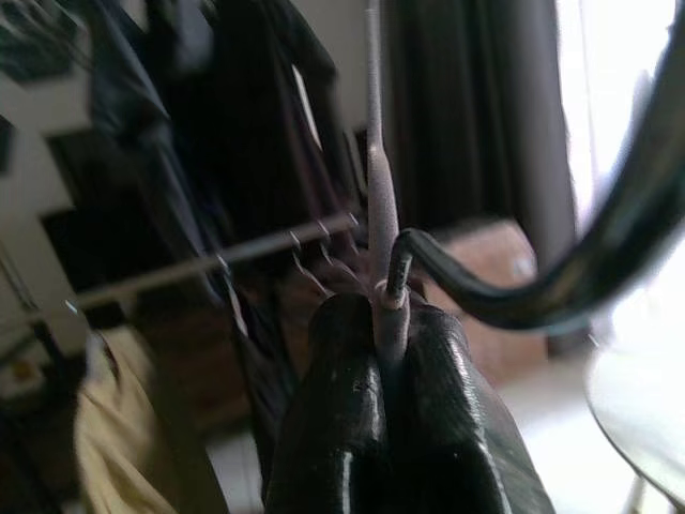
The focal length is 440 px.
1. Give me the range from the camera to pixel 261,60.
80.7 cm
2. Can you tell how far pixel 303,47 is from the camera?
83.6 cm
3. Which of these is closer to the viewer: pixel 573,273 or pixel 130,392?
pixel 573,273
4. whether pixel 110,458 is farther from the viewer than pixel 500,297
yes
